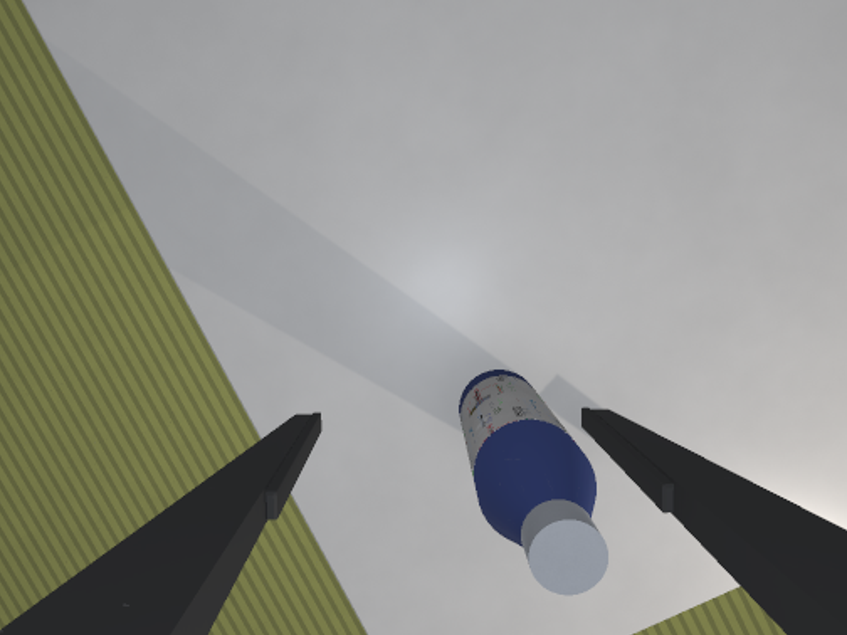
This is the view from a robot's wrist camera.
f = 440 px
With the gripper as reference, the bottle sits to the right.
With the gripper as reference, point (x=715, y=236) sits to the right.
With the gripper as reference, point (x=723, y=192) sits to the right.
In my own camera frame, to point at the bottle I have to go down.
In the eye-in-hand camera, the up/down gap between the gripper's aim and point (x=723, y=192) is 8.8 centimeters up.
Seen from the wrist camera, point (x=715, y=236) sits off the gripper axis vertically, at 5.8 centimeters up.
